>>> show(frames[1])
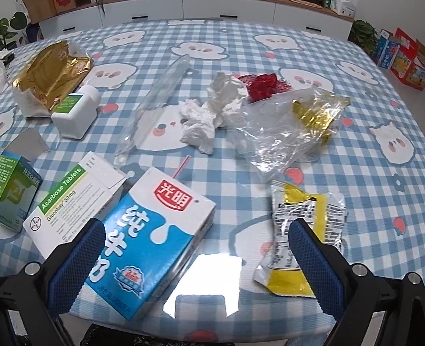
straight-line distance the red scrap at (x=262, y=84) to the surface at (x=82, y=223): 27 cm
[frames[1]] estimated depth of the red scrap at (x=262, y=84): 28 cm
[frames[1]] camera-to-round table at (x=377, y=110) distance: 32 cm
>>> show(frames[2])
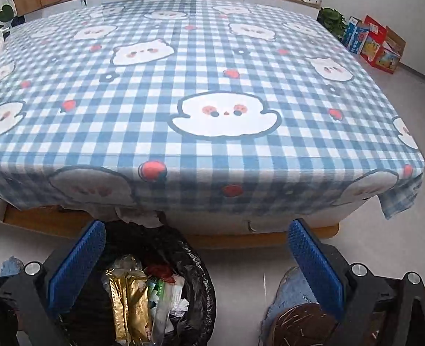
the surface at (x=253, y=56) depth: 34 cm
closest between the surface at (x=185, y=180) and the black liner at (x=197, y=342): the surface at (x=185, y=180)
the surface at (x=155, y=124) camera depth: 23 cm
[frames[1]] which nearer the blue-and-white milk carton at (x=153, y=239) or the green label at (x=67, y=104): the blue-and-white milk carton
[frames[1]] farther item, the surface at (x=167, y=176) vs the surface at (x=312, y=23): the surface at (x=312, y=23)
